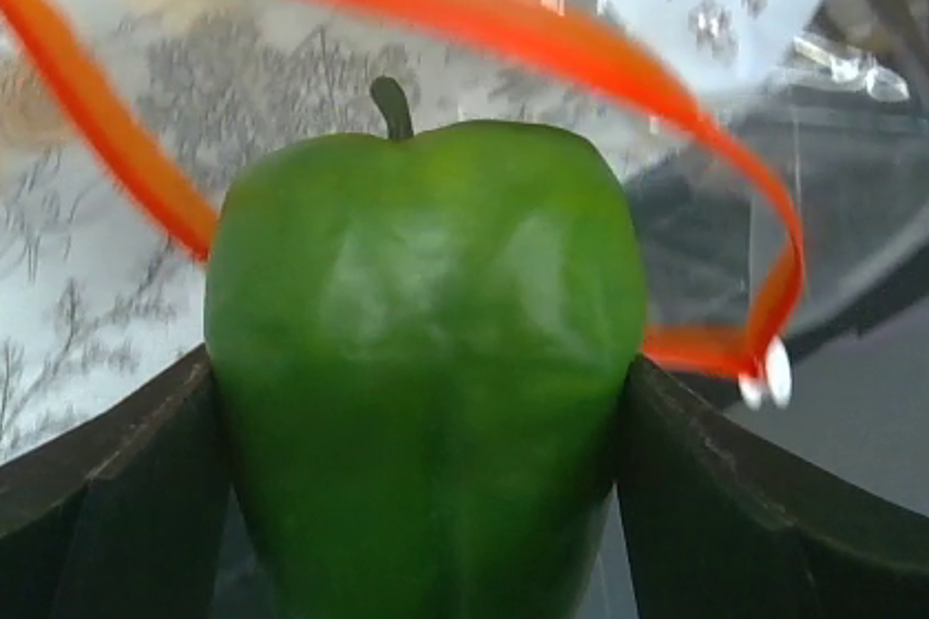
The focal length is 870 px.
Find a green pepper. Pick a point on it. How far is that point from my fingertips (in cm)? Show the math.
Where the fingertips would meet: at (423, 367), depth ~ 14.9 cm
Green pepper: at (428, 308), depth ~ 11.7 cm
Ahead = object depth - fingertip depth = 11.7 - 14.9 = -3.2 cm
Right of the fingertips ~ 0.1 cm
Down from the fingertips ~ -1.2 cm
Distance = sqrt(ahead**2 + right**2 + down**2) = sqrt((-3.2)**2 + 0.1**2 + (-1.2)**2) = 3.4 cm
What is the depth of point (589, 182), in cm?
12.7
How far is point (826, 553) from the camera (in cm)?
6.7
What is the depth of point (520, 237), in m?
0.118
